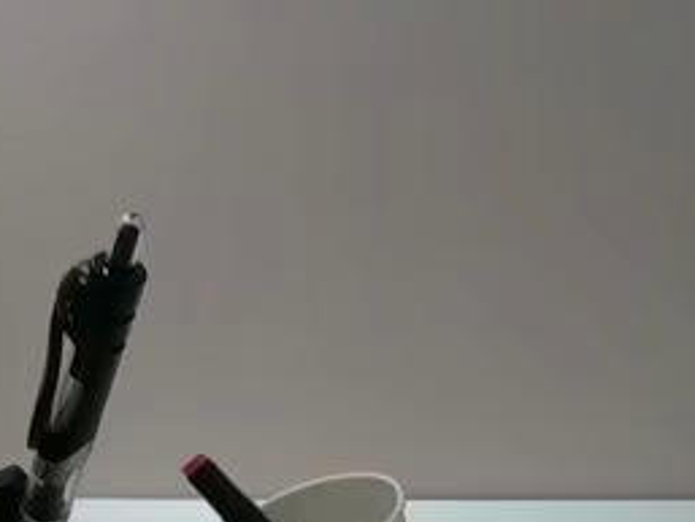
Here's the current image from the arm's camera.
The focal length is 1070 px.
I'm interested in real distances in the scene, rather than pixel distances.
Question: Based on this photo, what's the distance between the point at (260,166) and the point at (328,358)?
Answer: 0.13 metres

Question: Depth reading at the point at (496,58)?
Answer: 0.53 metres

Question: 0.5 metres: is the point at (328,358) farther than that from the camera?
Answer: yes

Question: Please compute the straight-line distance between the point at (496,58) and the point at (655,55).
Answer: 0.08 metres

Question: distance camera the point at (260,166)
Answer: 0.64 metres

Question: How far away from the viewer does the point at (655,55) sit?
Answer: 0.49 metres

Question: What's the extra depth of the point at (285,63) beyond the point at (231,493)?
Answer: 0.14 metres

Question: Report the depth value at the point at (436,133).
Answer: 0.57 metres

